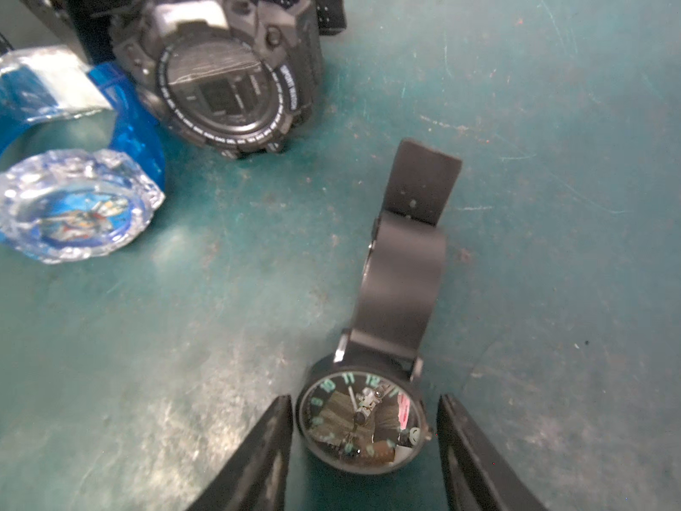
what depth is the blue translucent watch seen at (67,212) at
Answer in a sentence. The depth at the blue translucent watch seen at (67,212) is 98 mm.
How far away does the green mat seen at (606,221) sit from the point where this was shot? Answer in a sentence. Seen from the camera, the green mat seen at (606,221) lies at a depth of 119 mm.
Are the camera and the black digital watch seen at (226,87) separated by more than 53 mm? yes
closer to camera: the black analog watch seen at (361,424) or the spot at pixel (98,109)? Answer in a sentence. Of the black analog watch seen at (361,424) and the spot at pixel (98,109), the camera is closer to the black analog watch seen at (361,424).
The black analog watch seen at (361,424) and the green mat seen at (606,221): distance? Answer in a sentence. The distance of the black analog watch seen at (361,424) from the green mat seen at (606,221) is about 132 mm.
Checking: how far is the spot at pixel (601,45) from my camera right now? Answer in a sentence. The spot at pixel (601,45) sits 137 mm from the camera.
